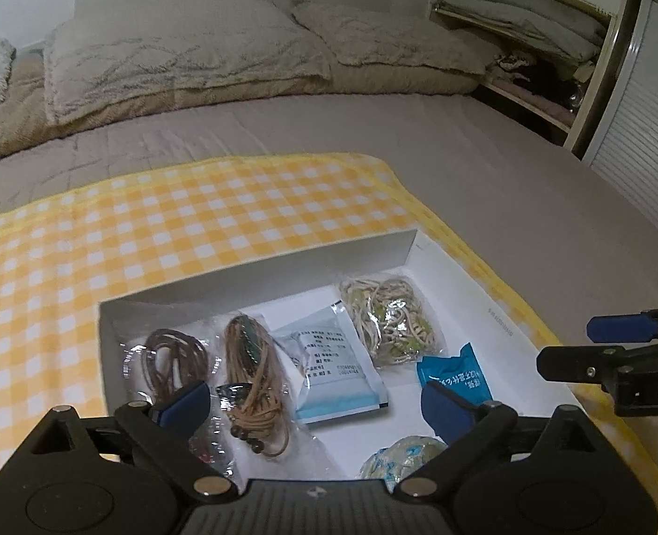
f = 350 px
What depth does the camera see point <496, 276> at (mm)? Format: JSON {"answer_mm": 411}
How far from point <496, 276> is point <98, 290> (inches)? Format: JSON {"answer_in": 17.8}
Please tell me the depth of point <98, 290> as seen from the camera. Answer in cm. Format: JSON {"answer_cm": 28.0}
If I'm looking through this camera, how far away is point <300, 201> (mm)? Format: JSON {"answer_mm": 445}
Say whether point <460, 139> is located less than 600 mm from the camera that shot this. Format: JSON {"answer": false}
